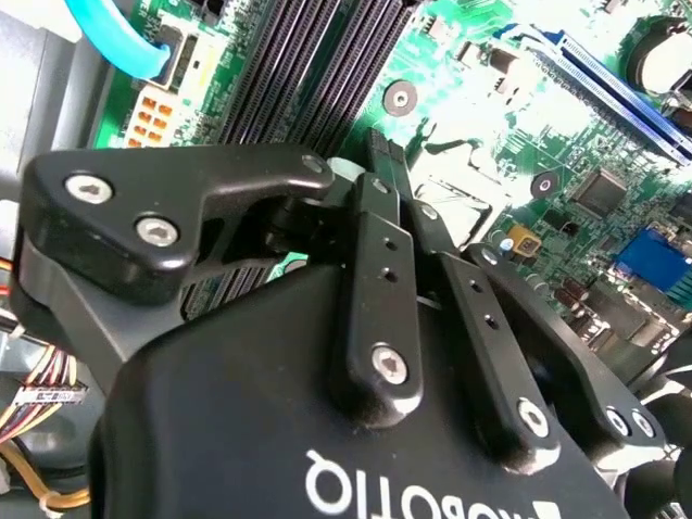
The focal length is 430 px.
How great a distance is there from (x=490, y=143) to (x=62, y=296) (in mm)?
145

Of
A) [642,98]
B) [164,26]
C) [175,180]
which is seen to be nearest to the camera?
[175,180]

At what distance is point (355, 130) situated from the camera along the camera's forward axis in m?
0.147

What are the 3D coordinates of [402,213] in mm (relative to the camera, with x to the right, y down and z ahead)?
(17, -14, 130)

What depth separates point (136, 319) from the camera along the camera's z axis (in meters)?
0.072

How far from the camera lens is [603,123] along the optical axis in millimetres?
168

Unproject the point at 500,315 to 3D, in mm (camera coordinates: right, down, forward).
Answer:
(35, 13, 98)

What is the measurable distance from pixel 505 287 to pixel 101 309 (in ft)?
0.313

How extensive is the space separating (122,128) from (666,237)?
23.8 cm

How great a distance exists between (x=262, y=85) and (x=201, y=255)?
0.190ft

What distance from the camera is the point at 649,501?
17.0cm

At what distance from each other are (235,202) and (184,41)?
5.3 centimetres

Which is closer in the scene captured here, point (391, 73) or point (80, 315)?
point (80, 315)

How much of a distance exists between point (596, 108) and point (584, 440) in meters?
0.129

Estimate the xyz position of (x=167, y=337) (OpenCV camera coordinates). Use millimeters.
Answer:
(-27, 12, 64)

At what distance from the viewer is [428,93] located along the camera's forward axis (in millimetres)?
146

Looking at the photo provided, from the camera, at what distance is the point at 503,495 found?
6.7 cm

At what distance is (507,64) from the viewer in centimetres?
13.7

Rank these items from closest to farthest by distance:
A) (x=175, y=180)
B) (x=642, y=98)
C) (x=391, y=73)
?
(x=175, y=180)
(x=391, y=73)
(x=642, y=98)

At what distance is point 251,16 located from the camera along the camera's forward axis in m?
0.121

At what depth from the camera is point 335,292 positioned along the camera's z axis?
3.48 inches

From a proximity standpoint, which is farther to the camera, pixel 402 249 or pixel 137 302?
pixel 402 249
